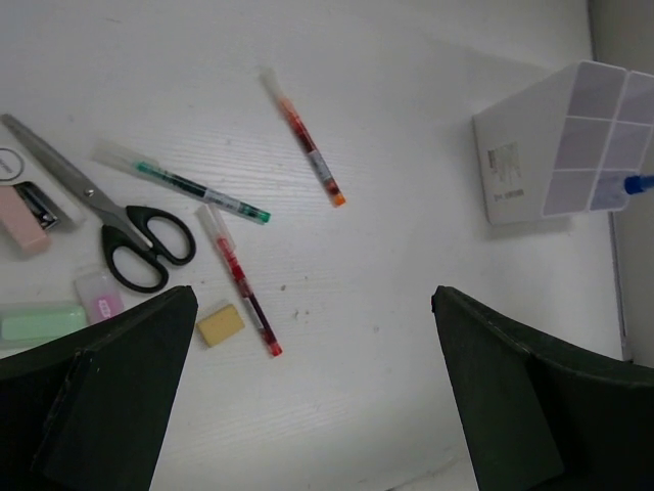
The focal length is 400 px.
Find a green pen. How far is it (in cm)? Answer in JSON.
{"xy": [109, 153], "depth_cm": 30.0}
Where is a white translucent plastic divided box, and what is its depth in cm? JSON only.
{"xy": [559, 145], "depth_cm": 41.0}
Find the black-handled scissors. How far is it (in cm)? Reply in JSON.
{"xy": [121, 220], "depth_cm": 29.8}
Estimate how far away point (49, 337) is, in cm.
26.8
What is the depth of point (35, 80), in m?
0.28
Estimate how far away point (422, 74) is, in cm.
46.4
